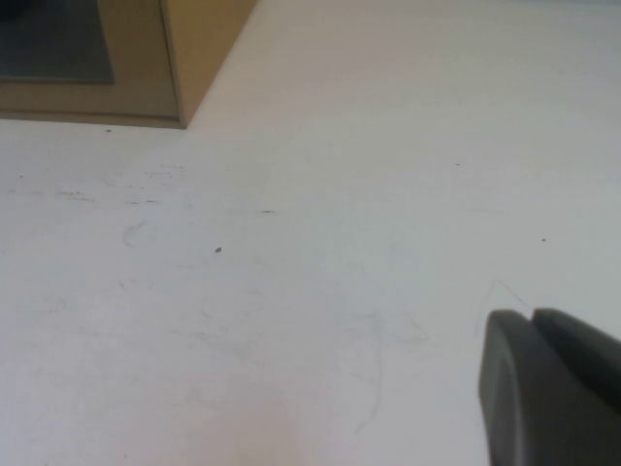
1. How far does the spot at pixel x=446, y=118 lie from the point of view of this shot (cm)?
Roughly 47.9 centimetres.
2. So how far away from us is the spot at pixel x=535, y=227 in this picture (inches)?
It's roughly 14.5 inches from the lens.
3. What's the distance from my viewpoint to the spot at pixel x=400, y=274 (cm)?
Looks like 33.7 centimetres.
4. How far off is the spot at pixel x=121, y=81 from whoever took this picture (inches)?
Its depth is about 17.5 inches.
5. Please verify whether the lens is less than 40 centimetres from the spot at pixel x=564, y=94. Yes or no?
No.
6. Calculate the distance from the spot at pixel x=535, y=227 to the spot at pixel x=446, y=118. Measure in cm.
The distance is about 14.6 centimetres.
